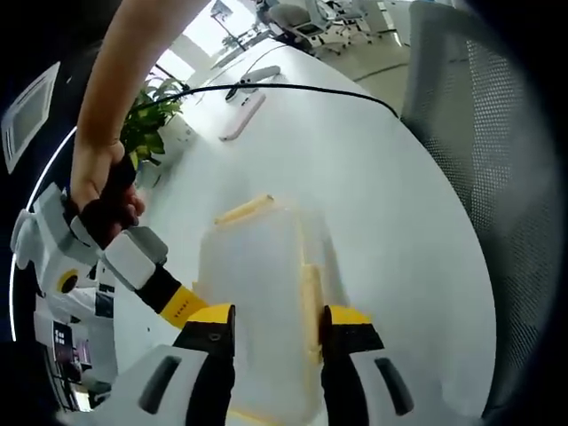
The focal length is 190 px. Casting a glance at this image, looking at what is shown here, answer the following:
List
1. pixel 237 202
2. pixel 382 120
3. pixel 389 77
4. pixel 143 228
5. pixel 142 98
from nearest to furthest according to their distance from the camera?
pixel 143 228 < pixel 382 120 < pixel 237 202 < pixel 142 98 < pixel 389 77

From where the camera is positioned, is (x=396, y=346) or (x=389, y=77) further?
(x=389, y=77)

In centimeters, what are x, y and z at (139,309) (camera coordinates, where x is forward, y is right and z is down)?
(37.9, -40.6, 25.6)

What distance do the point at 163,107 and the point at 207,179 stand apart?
391mm

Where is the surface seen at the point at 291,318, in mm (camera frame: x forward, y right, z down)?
(174, 11, 100)

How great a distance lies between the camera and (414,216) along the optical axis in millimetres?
146

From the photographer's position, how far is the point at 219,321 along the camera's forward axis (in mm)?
80

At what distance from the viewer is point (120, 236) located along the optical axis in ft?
0.247

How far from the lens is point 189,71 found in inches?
130.32

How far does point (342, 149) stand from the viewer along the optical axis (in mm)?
217

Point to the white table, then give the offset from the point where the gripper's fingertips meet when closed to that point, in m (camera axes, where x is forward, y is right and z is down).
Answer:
(390, 204), offset (0.039, 0.111, -0.066)

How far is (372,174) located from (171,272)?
1.262 ft

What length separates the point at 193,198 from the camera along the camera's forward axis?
0.375 metres

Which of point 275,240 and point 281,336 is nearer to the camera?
point 281,336

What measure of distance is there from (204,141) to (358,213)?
1.565ft

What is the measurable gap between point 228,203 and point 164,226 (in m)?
0.252

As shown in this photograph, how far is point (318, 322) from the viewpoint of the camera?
0.303 feet

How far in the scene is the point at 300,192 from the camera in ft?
0.746
